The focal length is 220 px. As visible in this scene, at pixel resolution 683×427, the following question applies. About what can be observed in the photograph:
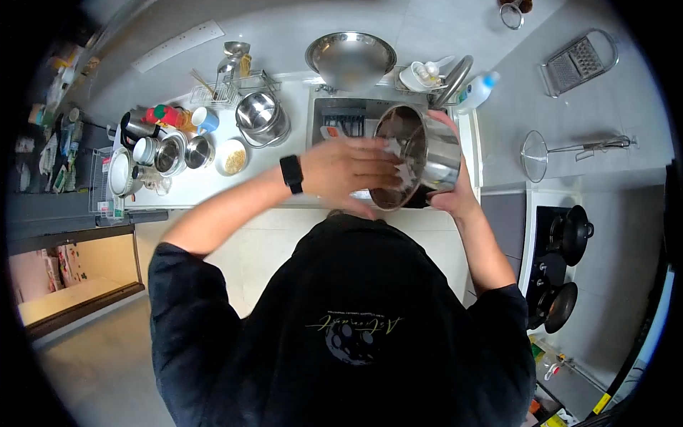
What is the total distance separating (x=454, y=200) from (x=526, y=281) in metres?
1.043

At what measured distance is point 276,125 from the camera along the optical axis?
69.2 cm

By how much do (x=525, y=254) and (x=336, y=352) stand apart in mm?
1101

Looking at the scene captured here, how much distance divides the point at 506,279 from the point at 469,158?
0.635m

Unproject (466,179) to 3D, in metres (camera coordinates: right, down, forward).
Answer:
(0.172, -0.047, 0.267)

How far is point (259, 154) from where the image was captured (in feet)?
2.579

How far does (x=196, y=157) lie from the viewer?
72.9 centimetres

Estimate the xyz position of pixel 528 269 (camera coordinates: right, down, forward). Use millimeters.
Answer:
(940, 278, 780)

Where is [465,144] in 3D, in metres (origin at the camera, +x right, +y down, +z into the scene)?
(0.517, -0.291, 0.787)

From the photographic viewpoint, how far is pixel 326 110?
857mm

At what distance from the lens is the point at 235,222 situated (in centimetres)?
30.1

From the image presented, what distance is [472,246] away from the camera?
326mm

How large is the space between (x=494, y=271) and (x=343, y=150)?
33.0cm

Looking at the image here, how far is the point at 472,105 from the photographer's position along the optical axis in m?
0.675

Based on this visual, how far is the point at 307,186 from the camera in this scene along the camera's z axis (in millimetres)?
317

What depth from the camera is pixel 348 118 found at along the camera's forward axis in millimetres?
938
